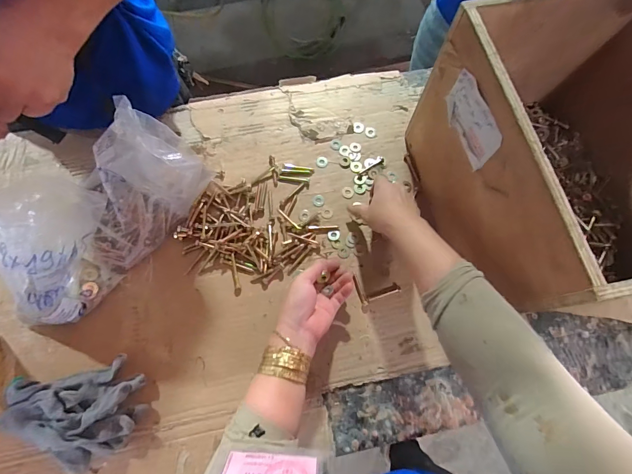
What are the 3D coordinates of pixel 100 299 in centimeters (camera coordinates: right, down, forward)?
(-30.5, 8.9, 48.3)

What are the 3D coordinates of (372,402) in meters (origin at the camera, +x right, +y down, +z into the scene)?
(0.076, 0.224, 0.462)

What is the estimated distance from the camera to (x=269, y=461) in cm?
29.1

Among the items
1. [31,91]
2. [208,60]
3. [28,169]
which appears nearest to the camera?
[31,91]

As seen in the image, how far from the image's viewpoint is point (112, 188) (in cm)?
42.7

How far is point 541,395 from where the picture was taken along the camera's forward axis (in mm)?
249

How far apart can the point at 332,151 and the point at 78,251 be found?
39.6cm

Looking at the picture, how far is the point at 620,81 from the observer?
46.7 cm

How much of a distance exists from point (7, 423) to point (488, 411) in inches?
21.78

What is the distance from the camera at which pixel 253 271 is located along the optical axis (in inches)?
19.98

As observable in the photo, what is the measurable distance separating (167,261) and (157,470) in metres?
0.272

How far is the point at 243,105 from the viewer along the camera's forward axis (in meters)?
0.612

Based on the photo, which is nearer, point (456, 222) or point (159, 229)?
point (456, 222)

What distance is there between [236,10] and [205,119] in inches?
54.38

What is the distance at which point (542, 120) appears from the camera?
1.756 feet

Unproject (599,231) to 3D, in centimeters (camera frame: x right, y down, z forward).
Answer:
(37.6, -0.7, 45.3)

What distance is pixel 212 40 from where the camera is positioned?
1717mm

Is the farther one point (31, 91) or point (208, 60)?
point (208, 60)

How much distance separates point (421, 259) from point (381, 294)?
5.26 inches

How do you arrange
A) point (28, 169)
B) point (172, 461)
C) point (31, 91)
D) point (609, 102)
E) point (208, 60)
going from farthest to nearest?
1. point (208, 60)
2. point (28, 169)
3. point (609, 102)
4. point (172, 461)
5. point (31, 91)

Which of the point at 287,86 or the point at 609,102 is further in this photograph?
the point at 287,86

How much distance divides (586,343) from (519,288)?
234mm

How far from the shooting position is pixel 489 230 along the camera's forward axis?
39.1cm
